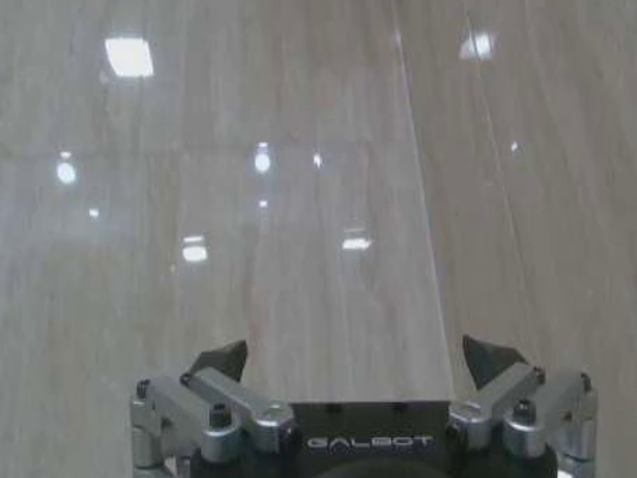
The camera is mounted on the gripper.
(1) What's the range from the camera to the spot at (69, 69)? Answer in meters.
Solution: Around 0.800 m.
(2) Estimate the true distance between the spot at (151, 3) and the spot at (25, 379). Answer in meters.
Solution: About 0.527 m, straight-line.
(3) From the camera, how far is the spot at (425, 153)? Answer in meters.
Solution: 0.815 m, roughly.
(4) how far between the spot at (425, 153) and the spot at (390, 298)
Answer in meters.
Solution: 0.225 m
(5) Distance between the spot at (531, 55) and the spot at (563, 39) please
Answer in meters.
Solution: Roughly 0.058 m in a straight line.
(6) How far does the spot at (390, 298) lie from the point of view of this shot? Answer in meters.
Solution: Looks like 0.723 m.
